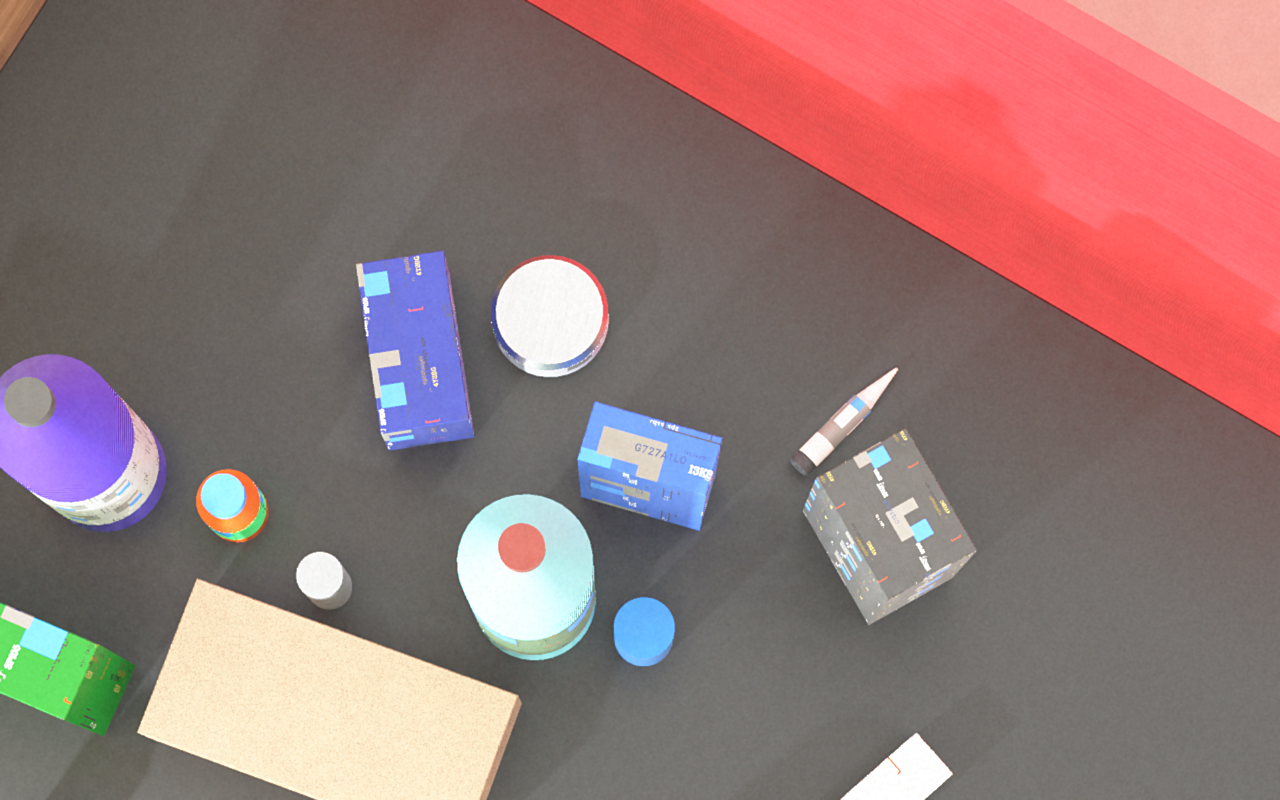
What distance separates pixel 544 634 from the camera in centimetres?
213.7

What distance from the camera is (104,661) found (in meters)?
2.188

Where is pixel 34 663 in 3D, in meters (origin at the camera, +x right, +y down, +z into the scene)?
(-0.404, 0.176, 2.142)

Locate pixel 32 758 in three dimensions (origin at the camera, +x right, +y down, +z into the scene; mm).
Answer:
(-435, 257, 2297)

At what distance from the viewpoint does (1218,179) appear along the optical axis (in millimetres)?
2140

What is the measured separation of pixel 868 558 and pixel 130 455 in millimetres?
504

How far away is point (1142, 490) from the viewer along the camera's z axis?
2333 millimetres

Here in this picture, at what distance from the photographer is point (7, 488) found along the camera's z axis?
2330 mm

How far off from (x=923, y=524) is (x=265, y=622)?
0.463 meters

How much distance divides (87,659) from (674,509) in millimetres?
420

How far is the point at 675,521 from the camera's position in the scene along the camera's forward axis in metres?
2.315

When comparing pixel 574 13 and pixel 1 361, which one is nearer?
pixel 1 361

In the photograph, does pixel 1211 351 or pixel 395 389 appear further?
pixel 1211 351

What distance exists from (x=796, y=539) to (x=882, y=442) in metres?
0.182

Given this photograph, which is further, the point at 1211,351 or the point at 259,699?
the point at 1211,351

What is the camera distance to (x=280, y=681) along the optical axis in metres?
2.226

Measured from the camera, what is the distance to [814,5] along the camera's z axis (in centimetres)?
228.3
